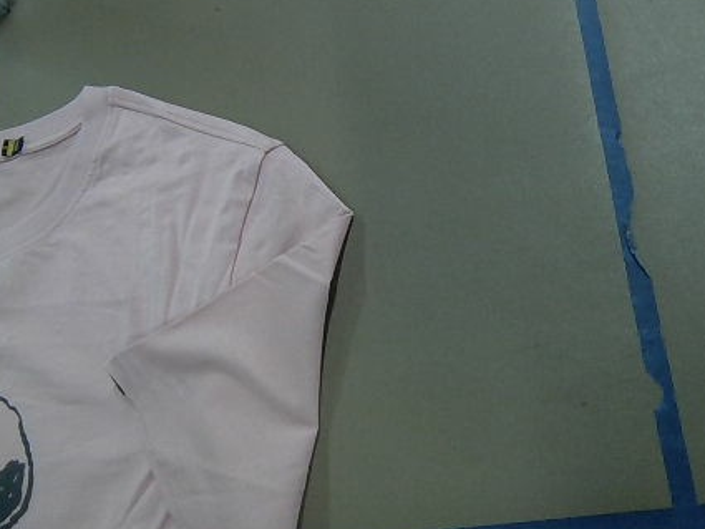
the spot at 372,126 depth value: 42 centimetres
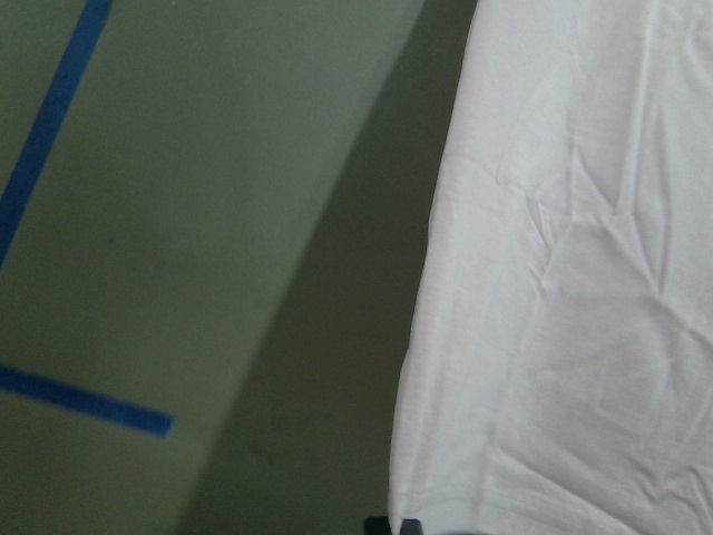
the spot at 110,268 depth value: 22 centimetres
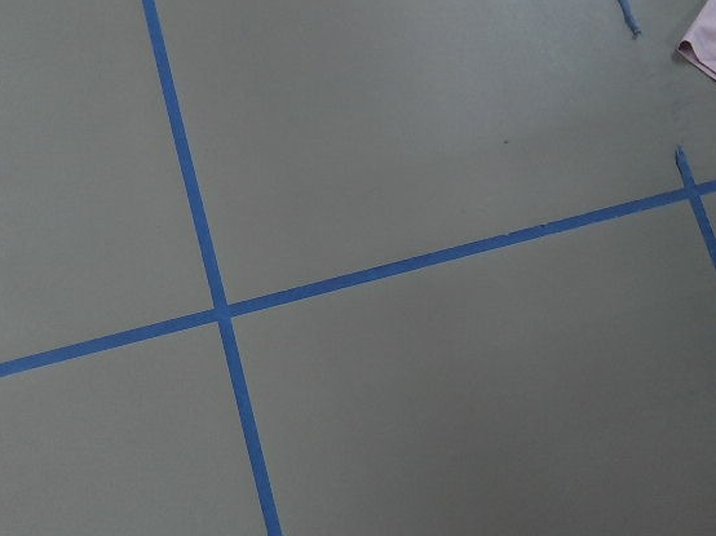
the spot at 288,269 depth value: 47 centimetres
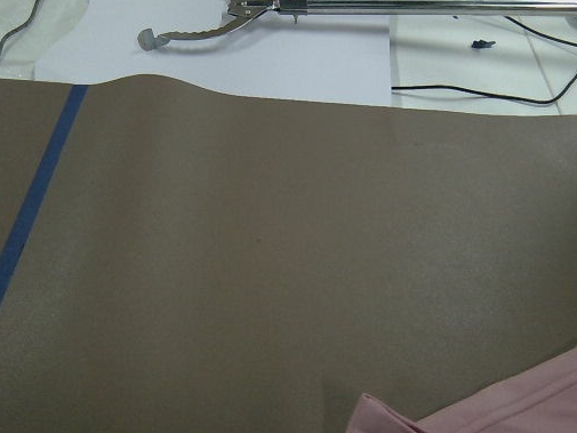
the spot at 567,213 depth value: 31 centimetres
